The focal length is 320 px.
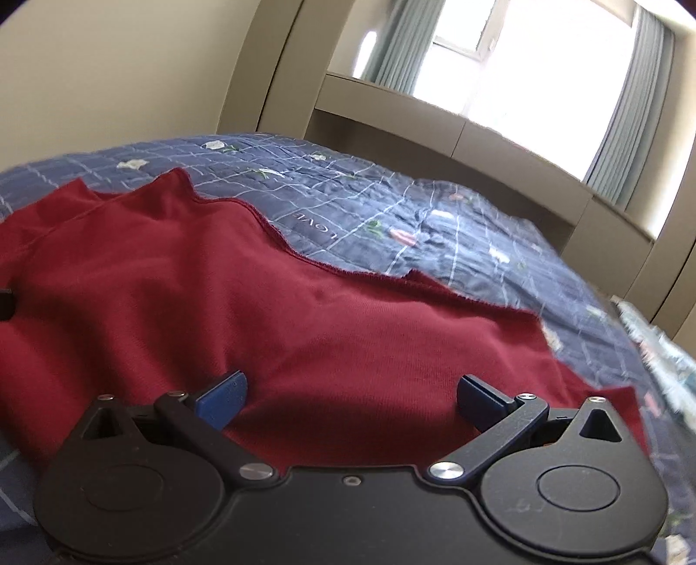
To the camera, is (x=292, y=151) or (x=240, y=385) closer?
(x=240, y=385)

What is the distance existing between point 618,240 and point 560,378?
1.526 m

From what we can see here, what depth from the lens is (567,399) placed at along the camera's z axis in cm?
19.6

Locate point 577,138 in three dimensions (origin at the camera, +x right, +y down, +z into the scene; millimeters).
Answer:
(1324, -949, 1402)

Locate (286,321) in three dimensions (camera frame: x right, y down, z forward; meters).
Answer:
(-0.037, 0.012, 0.178)

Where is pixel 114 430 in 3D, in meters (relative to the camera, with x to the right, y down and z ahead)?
(-0.068, 0.038, 0.069)

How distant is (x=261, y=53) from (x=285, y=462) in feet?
6.119

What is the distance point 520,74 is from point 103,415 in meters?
2.156

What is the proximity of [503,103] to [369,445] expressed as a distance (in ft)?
6.539

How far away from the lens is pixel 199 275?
0.175 m

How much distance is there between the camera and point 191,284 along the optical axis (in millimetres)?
169

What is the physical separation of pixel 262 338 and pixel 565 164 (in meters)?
2.037

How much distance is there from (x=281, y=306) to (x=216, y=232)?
0.261 ft

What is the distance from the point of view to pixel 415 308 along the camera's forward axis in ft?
0.756

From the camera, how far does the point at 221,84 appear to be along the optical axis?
1.375 metres

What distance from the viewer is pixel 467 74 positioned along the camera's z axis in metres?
1.473

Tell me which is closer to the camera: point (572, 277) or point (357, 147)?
point (572, 277)

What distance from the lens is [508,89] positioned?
1.433 m

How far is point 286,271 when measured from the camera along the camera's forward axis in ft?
0.751

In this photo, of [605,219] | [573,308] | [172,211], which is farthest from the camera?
[605,219]

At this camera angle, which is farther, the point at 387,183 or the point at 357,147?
the point at 357,147

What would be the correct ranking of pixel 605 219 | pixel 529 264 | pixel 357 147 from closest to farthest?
pixel 529 264
pixel 605 219
pixel 357 147

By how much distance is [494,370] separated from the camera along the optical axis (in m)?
0.180
